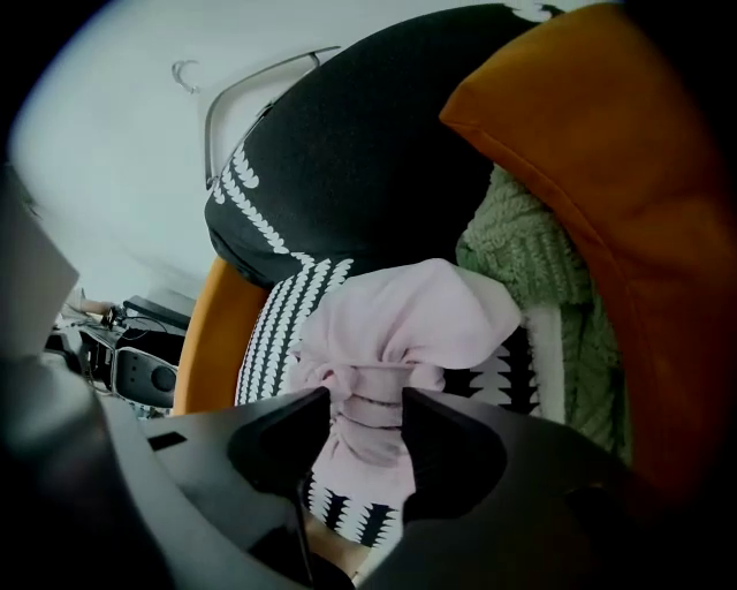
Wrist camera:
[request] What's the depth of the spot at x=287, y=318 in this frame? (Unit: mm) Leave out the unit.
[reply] 372
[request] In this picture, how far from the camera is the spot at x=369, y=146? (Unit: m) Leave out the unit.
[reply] 0.181
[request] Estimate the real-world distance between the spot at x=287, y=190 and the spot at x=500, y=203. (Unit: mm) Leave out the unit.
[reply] 308
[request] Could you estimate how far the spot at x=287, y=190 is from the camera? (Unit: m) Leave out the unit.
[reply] 0.256
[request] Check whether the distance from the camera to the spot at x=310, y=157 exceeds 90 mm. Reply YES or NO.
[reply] YES.
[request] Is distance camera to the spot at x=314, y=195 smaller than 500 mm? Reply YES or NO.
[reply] YES.
